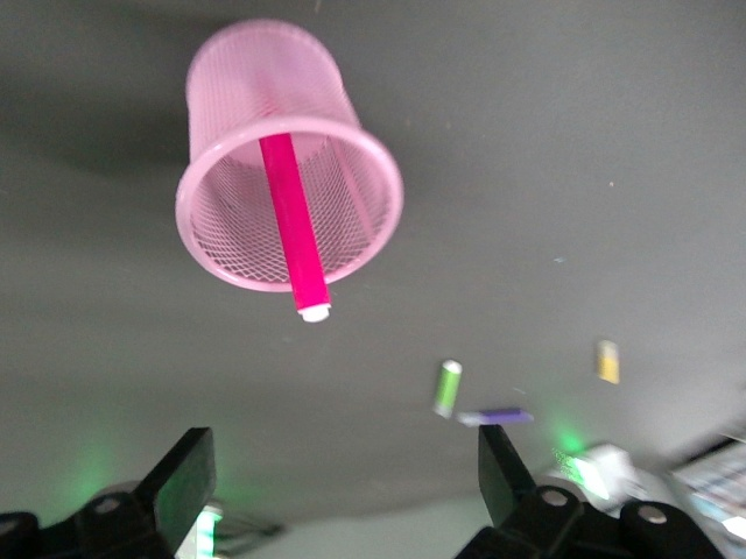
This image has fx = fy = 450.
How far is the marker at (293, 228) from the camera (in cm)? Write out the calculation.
Actual size ≈ 1.4 cm
Edge pixels: (278, 232), (311, 225)
Size in the image = √((311 - 278)² + (232 - 225)²) = 34 px
Depth = focal length × actual size / size in the image = 450 × 1.4 / 34 = 18.5 cm
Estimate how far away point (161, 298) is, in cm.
32.4
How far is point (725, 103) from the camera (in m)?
0.330
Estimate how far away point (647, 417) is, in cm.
104.6
